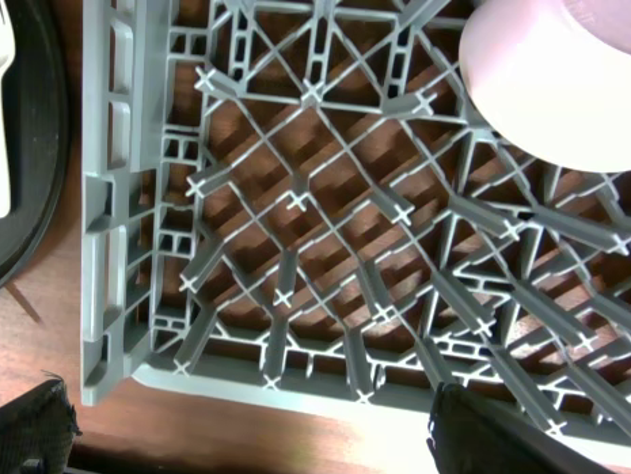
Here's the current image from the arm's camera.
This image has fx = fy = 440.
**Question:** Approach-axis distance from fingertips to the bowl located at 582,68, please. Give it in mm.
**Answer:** The gripper's remaining advance to be level with the bowl located at 582,68 is 120 millimetres.

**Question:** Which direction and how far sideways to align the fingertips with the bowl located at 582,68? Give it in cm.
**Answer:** The sideways correction needed to align the end effector with the bowl located at 582,68 is 13.4 centimetres right.

